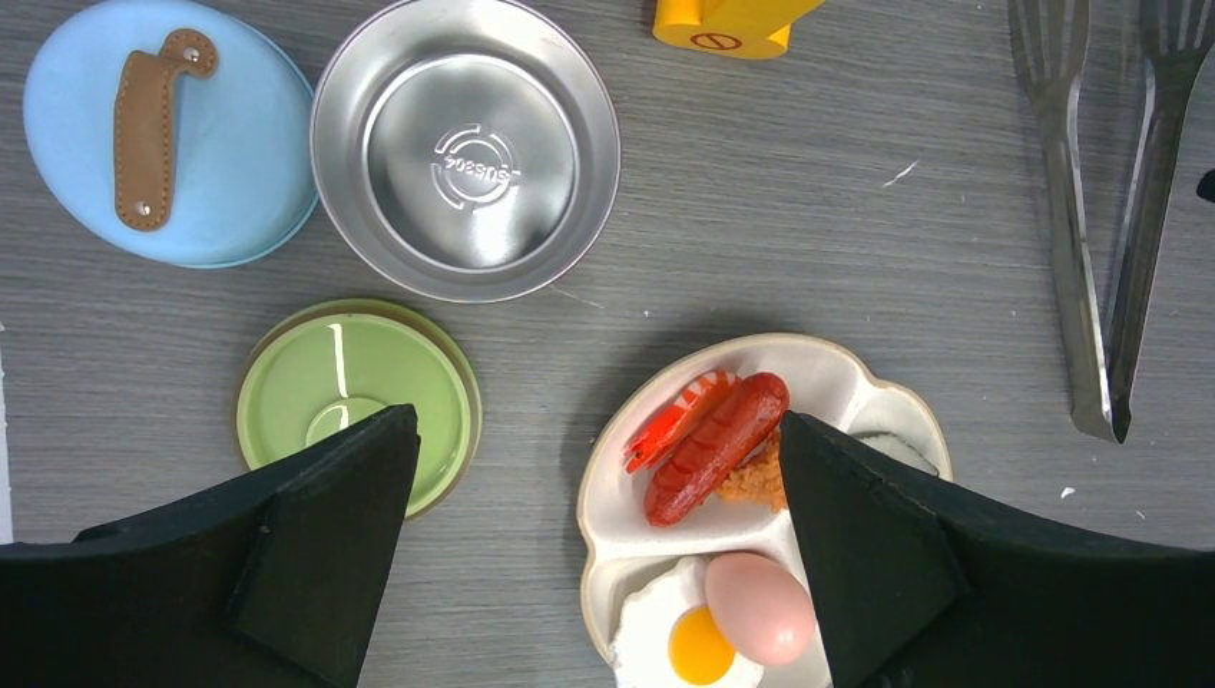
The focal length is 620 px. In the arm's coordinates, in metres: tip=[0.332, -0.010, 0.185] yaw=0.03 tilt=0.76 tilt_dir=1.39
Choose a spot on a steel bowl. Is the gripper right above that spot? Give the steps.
Steel bowl: pixel (466, 132)
Spot straight below the gripper: (535, 340)
Error right in the image ≈ -0.032 m
Error up in the image ≈ 0.098 m
Image right, in the arm's axes = (cos(yaw), sin(yaw)) = (cos(0.03), sin(0.03)) = (1.000, 0.030)
Image up, in the arm's axes = (-sin(yaw), cos(yaw)) = (-0.030, 1.000)
Move = error right × image right + error up × image up = -0.032 × (1.000, 0.030) + 0.098 × (-0.030, 1.000) = (-0.035, 0.097) m
New position = tip + move = (0.332, -0.010) + (-0.035, 0.097) = (0.297, 0.087) m
Length of the move = √((-0.035)² + 0.097²) = 0.103 m
Lined up (within 0.02 m)? 0.103 ≥ 0.02, so no
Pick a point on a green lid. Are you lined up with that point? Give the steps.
Green lid: pixel (343, 364)
Spot straight below the gripper: (535, 340)
Error right in the image ≈ -0.091 m
Error up in the image ≈ -0.008 m
Image right, in the arm's axes = (cos(yaw), sin(yaw)) = (cos(0.03), sin(0.03)) = (1.000, 0.030)
Image up, in the arm's axes = (-sin(yaw), cos(yaw)) = (-0.030, 1.000)
Move = error right × image right + error up × image up = -0.091 × (1.000, 0.030) + (-0.008) × (-0.030, 1.000) = (-0.091, -0.011) m
New position = tip + move = (0.332, -0.010) + (-0.091, -0.011) = (0.241, -0.021) m
Length of the move = √((-0.091)² + (-0.011)²) = 0.092 m
Lined up (within 0.02 m)? 0.092 ≥ 0.02, so no
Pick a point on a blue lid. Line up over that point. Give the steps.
Blue lid: pixel (234, 171)
Spot straight below the gripper: (535, 340)
Error right in the image ≈ -0.127 m
Error up in the image ≈ 0.076 m
Image right, in the arm's axes = (cos(yaw), sin(yaw)) = (cos(0.03), sin(0.03)) = (1.000, 0.030)
Image up, in the arm's axes = (-sin(yaw), cos(yaw)) = (-0.030, 1.000)
Move = error right × image right + error up × image up = -0.127 × (1.000, 0.030) + 0.076 × (-0.030, 1.000) = (-0.129, 0.072) m
New position = tip + move = (0.332, -0.010) + (-0.129, 0.072) = (0.203, 0.062) m
Length of the move = √((-0.129)² + 0.072²) = 0.148 m
Already lined up (within 0.02 m)? 0.148 ≥ 0.02, so no
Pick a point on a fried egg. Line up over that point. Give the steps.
Fried egg: pixel (672, 652)
Spot straight below the gripper: (535, 340)
Error right in the image ≈ 0.066 m
Error up in the image ≈ -0.160 m
Image right, in the arm's axes = (cos(yaw), sin(yaw)) = (cos(0.03), sin(0.03)) = (1.000, 0.030)
Image up, in the arm's axes = (-sin(yaw), cos(yaw)) = (-0.030, 1.000)
Move = error right × image right + error up × image up = 0.066 × (1.000, 0.030) + (-0.160) × (-0.030, 1.000) = (0.071, -0.158) m
New position = tip + move = (0.332, -0.010) + (0.071, -0.158) = (0.403, -0.168) m
Length of the move = √(0.071² + (-0.158)²) = 0.173 m
Already lined up (within 0.02 m)? 0.173 ≥ 0.02, so no
